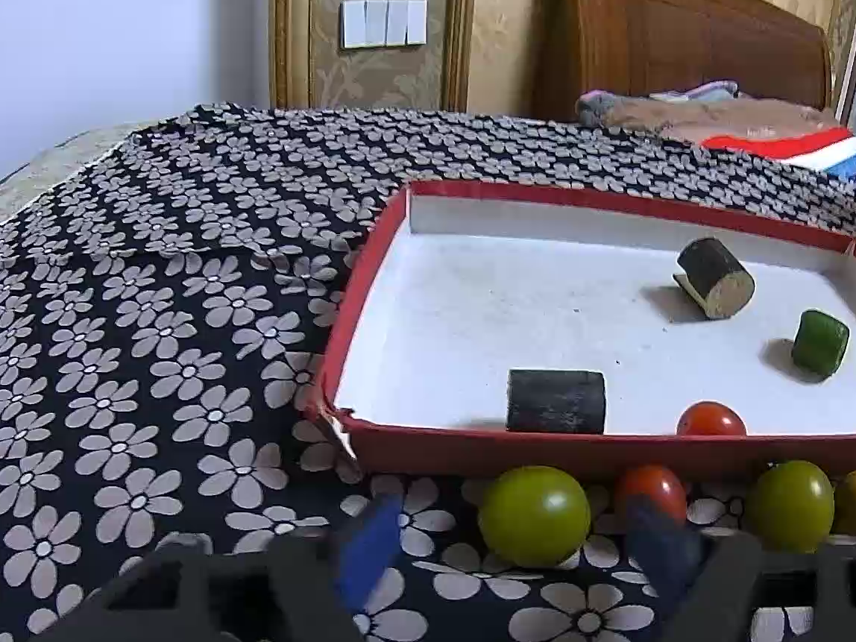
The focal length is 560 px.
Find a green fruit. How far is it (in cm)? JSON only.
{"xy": [533, 518], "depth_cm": 16.0}
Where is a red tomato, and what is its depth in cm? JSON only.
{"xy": [703, 417], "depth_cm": 20.4}
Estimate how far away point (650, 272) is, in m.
0.33
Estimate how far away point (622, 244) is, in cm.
34.2
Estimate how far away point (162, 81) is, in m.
0.71
